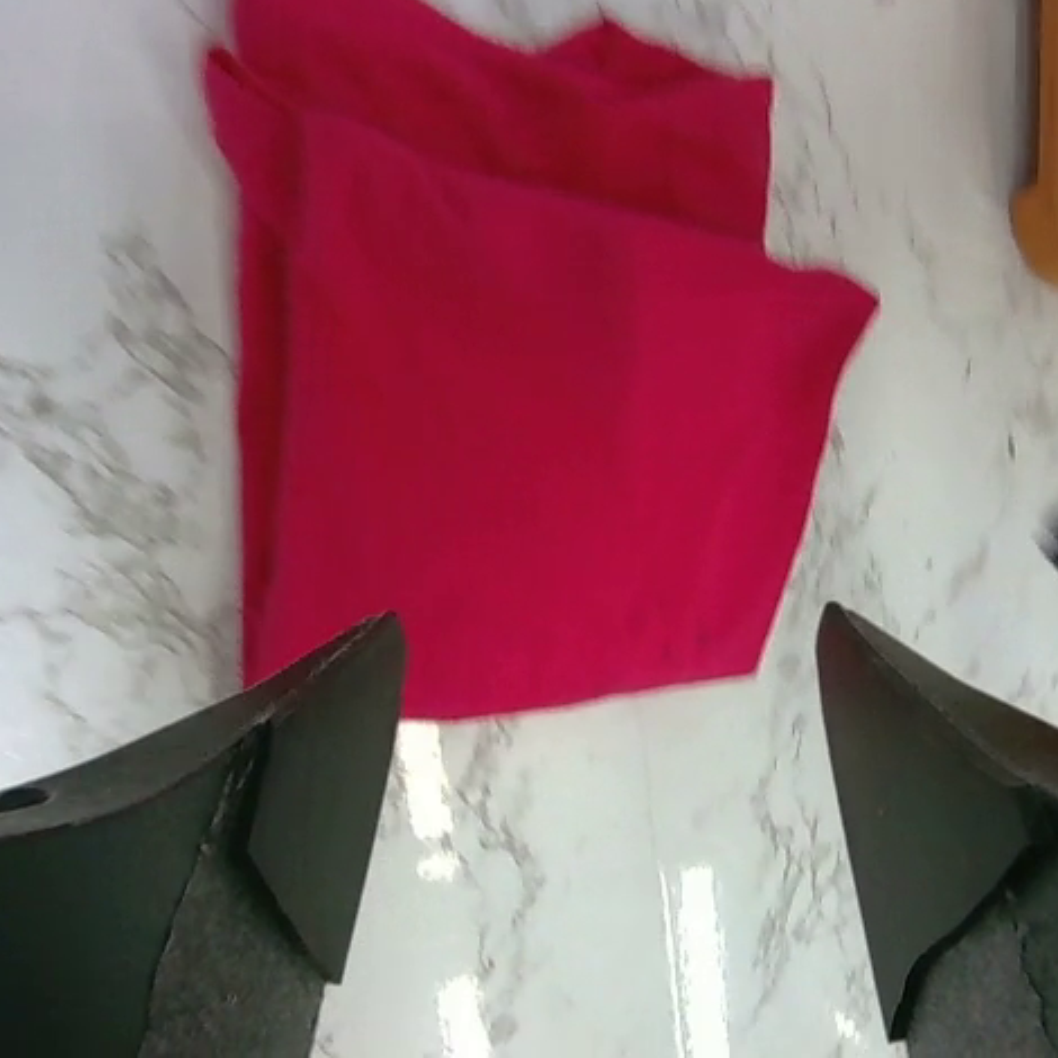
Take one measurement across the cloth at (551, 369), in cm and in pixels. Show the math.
True size ≈ 22.5 cm
Edges: (530, 55), (575, 700)
Size in the image = sqrt((575 - 530)^2 + (700 - 55)^2) = 647 px
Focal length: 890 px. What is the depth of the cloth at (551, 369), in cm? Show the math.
Distance = focal length * true size / size in the image = 890 * 22.5 / 647 = 31.0 cm
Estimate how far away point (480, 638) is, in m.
0.304
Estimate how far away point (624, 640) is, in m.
0.339
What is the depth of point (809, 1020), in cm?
45.4
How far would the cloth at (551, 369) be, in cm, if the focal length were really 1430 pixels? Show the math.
Distance = focal length * true size / size in the image = 1430 * 22.5 / 647 = 49.7 cm
